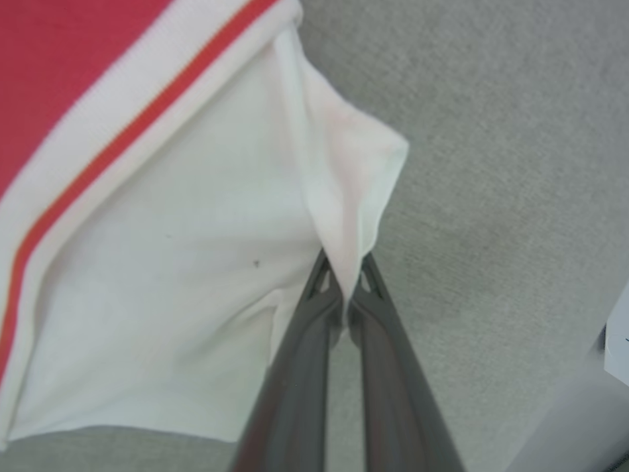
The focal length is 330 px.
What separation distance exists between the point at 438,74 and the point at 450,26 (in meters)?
0.019

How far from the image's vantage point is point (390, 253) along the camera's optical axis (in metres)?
0.143

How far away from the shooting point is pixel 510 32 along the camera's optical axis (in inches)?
5.19

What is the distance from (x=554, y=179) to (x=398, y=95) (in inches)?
4.31

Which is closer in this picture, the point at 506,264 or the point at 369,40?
the point at 369,40

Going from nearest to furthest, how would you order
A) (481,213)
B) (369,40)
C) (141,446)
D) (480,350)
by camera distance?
1. (369,40)
2. (141,446)
3. (481,213)
4. (480,350)

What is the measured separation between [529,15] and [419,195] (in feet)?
0.314

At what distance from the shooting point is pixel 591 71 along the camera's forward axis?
0.506 feet

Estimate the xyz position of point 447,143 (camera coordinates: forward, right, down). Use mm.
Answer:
(137, 58, -41)

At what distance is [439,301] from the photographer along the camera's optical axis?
16.3 centimetres

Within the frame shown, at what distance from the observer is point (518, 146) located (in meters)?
0.152

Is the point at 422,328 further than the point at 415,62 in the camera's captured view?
Yes

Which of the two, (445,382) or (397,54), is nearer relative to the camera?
(397,54)

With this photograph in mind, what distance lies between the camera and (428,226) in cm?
14.6

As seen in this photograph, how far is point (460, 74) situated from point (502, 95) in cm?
2.7

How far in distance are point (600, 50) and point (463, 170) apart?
107 mm

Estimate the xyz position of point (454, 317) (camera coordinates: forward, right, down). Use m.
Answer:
(0.169, 0.076, 0.044)

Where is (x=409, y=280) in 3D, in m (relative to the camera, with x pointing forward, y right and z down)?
(0.152, 0.046, 0.021)

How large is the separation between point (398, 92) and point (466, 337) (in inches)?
5.36

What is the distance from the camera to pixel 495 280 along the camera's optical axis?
0.559ft

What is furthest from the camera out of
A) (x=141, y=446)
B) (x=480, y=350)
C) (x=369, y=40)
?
(x=480, y=350)

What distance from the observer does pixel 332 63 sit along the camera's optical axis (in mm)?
111

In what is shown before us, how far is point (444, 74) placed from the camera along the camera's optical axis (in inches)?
4.99
